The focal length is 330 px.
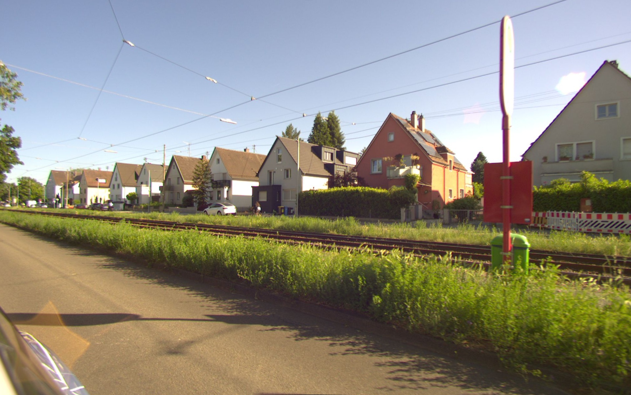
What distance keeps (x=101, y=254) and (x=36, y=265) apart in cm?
163

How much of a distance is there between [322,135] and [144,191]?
39244 mm

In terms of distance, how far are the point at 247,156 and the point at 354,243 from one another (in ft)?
154

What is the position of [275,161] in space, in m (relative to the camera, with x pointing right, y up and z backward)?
(-4.68, 4.57, -43.96)

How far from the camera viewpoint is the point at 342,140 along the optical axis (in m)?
64.9

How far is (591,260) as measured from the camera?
8658 mm

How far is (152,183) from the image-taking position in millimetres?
70044

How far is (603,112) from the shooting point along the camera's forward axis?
22.5 metres

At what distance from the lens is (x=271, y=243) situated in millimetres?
12244

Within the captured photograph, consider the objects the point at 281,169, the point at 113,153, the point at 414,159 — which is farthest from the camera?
the point at 113,153

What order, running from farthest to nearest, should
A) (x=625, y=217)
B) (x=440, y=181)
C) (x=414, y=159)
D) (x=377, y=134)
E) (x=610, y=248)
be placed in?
1. (x=377, y=134)
2. (x=440, y=181)
3. (x=414, y=159)
4. (x=625, y=217)
5. (x=610, y=248)

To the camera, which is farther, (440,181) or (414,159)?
(440,181)

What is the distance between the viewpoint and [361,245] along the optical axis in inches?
456

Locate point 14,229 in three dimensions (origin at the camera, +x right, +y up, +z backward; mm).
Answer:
(-17711, -1935, -19601)

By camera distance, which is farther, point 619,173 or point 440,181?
point 440,181

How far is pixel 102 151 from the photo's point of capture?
156 feet

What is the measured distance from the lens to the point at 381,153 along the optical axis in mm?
33529

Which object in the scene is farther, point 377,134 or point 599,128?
point 377,134

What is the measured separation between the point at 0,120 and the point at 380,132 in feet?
97.5

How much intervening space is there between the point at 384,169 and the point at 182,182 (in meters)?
41.1

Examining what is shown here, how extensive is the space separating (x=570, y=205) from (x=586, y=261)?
40.5 feet

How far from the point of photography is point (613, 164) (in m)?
21.1

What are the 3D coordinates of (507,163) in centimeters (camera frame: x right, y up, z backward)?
(241, 40, -401)
